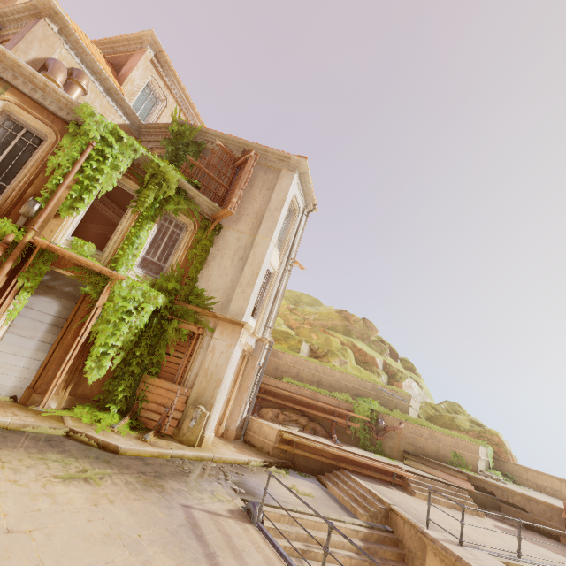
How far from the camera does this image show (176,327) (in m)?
10.9

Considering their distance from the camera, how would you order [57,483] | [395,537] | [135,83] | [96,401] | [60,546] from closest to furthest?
[60,546], [57,483], [395,537], [96,401], [135,83]

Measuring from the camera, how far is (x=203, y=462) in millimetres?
8844

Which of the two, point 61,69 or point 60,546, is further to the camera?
point 61,69

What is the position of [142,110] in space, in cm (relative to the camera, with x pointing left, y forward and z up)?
(772, 1559, 948)

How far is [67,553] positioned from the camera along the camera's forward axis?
3.83m

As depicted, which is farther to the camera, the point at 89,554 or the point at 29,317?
the point at 29,317

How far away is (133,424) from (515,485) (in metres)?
19.2

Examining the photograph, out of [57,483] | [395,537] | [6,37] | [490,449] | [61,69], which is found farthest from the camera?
[490,449]

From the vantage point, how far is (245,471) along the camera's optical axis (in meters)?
9.41

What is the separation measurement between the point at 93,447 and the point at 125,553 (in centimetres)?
423

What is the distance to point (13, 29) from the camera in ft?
37.1

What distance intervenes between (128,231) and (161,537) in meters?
9.15

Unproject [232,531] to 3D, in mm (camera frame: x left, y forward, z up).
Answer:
(1011, 5629, -4934)

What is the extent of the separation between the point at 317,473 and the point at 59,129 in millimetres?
15646

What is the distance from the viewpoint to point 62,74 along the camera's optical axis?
10.5m

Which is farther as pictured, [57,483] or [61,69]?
[61,69]

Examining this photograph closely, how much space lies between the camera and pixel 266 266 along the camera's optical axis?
12.6 meters

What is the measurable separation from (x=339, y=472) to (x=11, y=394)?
1152 centimetres

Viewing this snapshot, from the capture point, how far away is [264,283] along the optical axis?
14234 millimetres

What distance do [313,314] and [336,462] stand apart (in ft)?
61.6

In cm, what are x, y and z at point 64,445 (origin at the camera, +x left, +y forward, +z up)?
(540, 698, -400)

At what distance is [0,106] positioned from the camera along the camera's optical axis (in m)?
8.41
